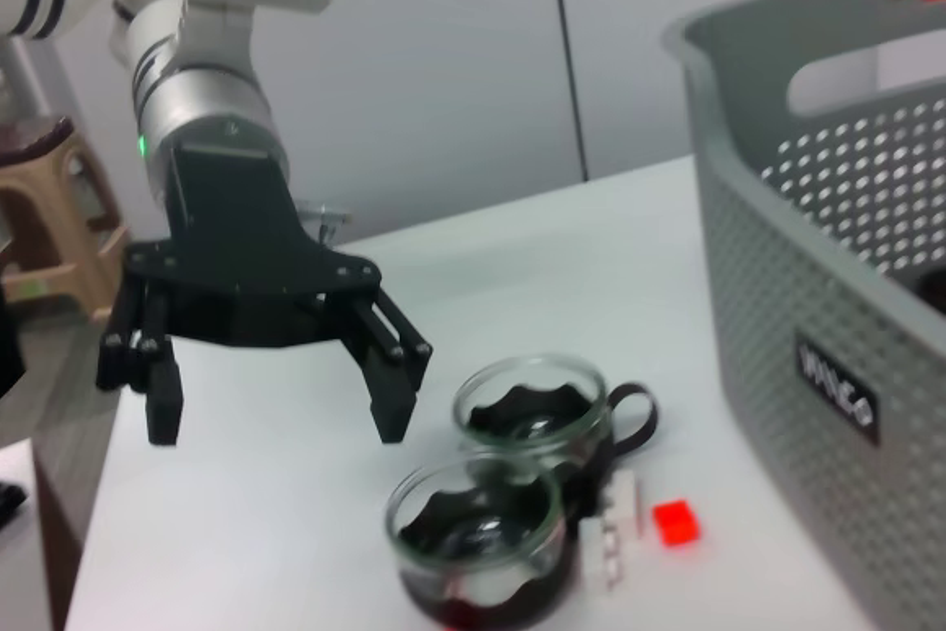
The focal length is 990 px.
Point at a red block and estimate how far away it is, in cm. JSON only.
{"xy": [676, 520], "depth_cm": 42.6}
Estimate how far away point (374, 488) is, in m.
0.511
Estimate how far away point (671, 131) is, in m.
0.810
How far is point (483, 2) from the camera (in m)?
0.747
